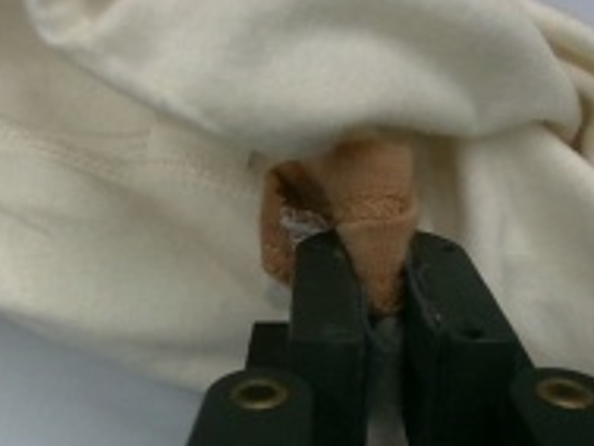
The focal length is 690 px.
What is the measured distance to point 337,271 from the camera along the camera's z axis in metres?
0.09

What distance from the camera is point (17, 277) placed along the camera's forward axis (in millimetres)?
102

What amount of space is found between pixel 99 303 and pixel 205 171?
0.03 metres

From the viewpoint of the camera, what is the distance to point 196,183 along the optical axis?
113 millimetres

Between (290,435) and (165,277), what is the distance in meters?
0.05

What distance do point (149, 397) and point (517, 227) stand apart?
66 mm

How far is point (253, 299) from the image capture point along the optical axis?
0.11m

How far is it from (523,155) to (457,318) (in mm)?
38

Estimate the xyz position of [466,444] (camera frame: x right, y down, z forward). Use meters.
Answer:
(0.019, 0.025, 0.076)

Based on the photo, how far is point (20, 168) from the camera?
0.381ft

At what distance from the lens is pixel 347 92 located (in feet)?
0.30

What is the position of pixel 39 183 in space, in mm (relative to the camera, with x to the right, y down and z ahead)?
(-43, -6, 115)

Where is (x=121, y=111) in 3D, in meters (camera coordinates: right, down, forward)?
(-0.030, -0.019, 0.120)

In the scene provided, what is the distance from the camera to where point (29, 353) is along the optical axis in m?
0.13

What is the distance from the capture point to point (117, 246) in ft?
0.36

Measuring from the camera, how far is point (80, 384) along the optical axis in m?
0.12
